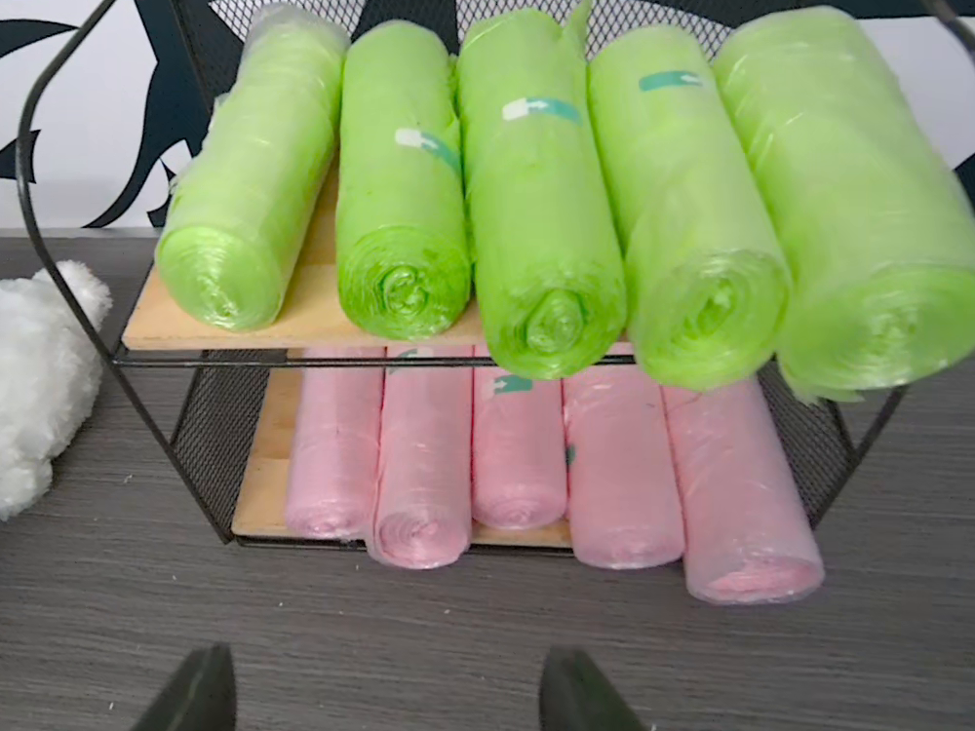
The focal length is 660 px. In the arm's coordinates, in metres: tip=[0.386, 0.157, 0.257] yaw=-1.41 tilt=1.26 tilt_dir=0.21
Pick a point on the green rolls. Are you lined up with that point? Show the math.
Green rolls: at (551, 202)
Where the gripper would land if lowered vertically: below the image
Offset right in the image ~ 0.041 m
Offset up in the image ~ 0.126 m
Image right, in the arm's axes = (cos(yaw), sin(yaw)) = (cos(-1.41), sin(-1.41)) = (0.160, -0.987)
Image up, in the arm's axes = (-sin(yaw), cos(yaw)) = (0.987, 0.160)
Move = offset right * image right + offset up * image up = 0.041 * (0.160, -0.987) + 0.126 * (0.987, 0.160) = (0.131, -0.020) m
Target = tip + move = (0.386, 0.157) + (0.131, -0.020) = (0.517, 0.137) m
Length of the move = sqrt(0.131**2 + (-0.020)**2) = 0.133 m
Lined up (within 0.02 m)? 0.133 >= 0.02, so no
